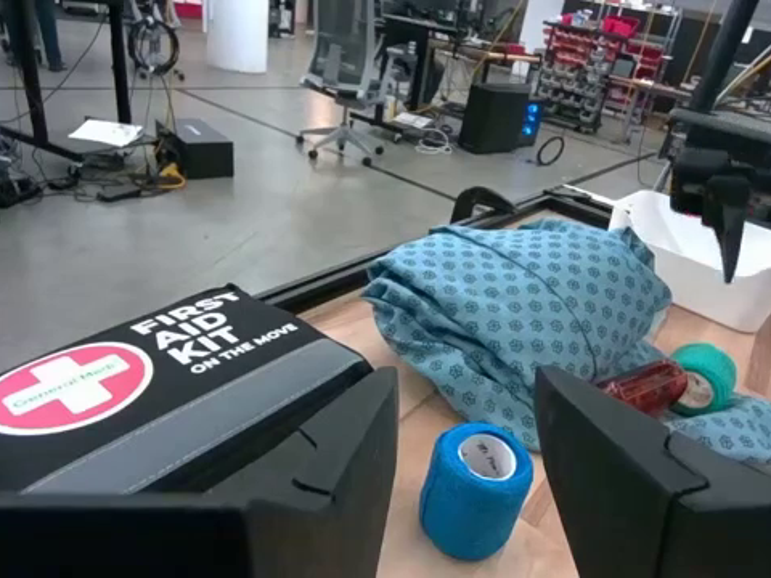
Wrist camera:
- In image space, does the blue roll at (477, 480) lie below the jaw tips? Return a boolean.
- true
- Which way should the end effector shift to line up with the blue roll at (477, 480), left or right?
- right
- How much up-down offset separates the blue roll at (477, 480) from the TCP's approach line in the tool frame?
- 4.1 inches down
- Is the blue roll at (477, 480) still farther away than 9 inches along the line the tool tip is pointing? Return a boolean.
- false
